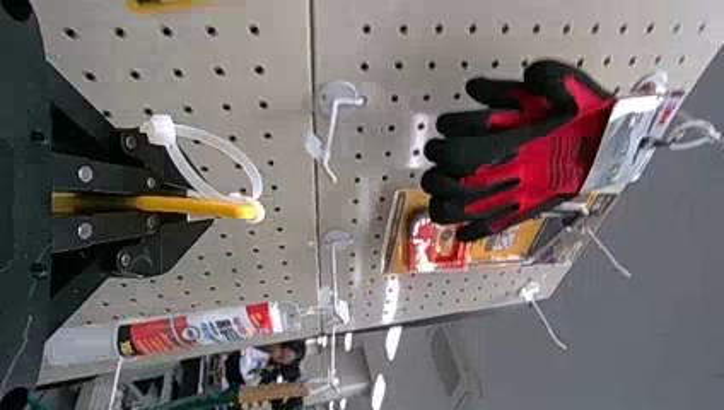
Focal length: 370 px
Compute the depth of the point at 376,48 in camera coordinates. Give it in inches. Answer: 11.5
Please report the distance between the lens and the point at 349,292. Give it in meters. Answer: 0.506
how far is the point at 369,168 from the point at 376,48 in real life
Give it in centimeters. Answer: 11.8
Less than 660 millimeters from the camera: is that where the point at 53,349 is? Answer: Yes
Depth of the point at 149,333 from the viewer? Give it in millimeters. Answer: 319
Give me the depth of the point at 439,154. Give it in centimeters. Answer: 22.9
